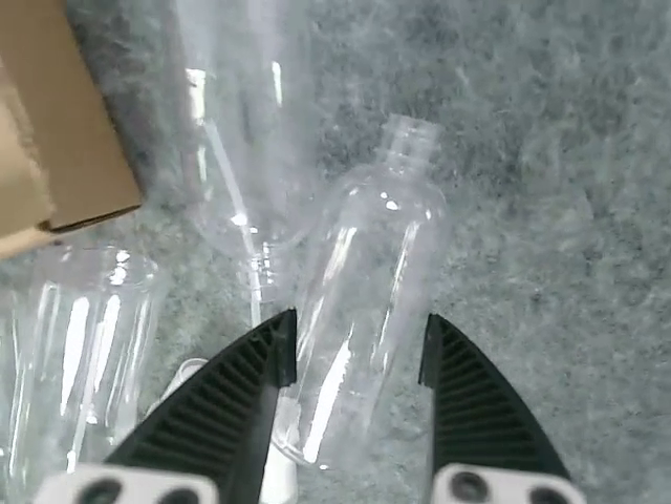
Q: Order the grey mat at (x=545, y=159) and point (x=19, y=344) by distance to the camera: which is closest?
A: the grey mat at (x=545, y=159)
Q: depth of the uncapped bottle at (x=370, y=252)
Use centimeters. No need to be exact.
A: about 17cm
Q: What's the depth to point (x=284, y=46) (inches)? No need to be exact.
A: about 6in
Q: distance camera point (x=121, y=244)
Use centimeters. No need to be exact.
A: about 19cm
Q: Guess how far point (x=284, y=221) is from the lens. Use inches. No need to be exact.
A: about 7in
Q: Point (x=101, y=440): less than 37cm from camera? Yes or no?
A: yes
